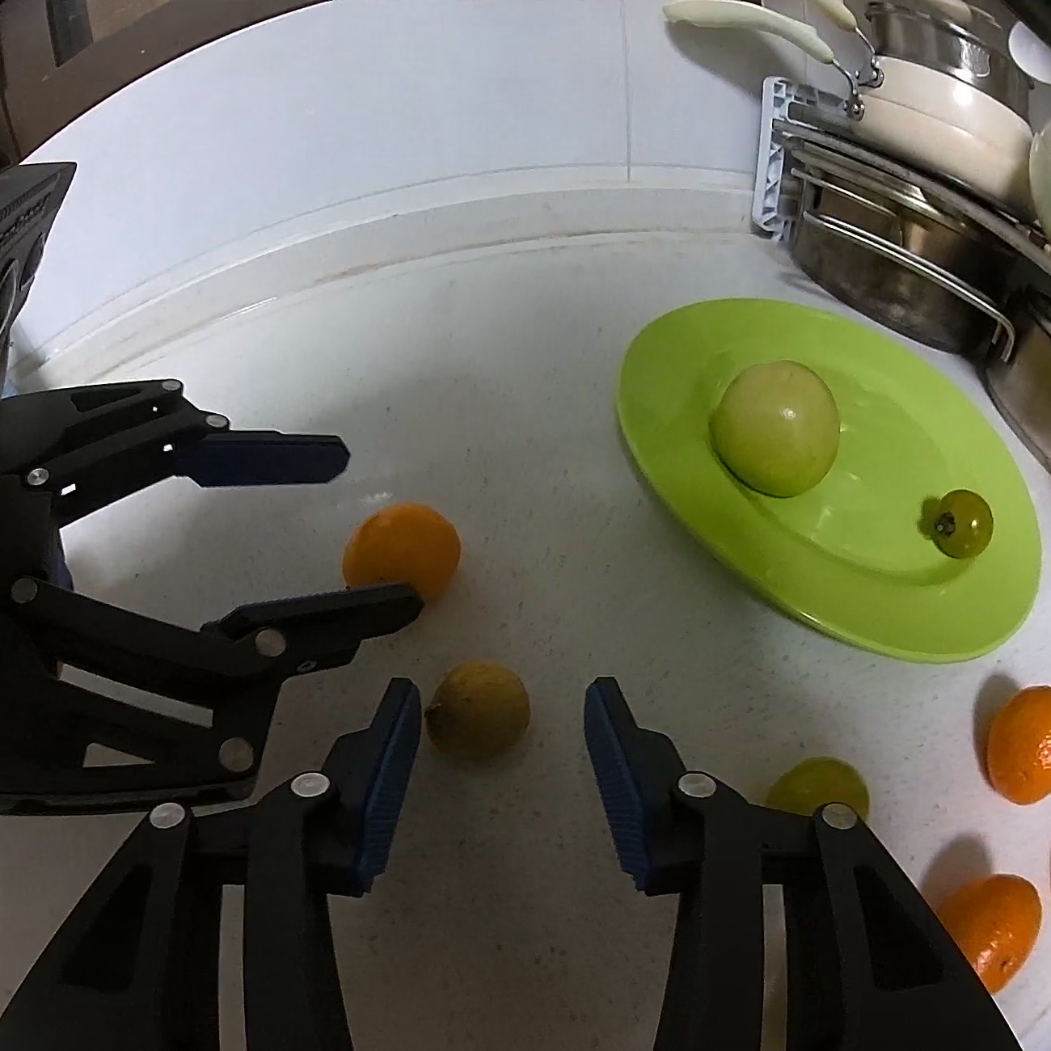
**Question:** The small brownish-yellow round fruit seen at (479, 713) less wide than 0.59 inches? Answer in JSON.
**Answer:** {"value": false}

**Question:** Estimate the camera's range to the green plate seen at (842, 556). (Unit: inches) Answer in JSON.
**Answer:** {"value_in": 6.0}

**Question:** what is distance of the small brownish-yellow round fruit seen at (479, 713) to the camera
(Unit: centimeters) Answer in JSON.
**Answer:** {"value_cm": 12.0}

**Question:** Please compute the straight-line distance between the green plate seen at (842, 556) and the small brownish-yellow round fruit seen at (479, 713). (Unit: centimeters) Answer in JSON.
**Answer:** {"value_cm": 13.9}

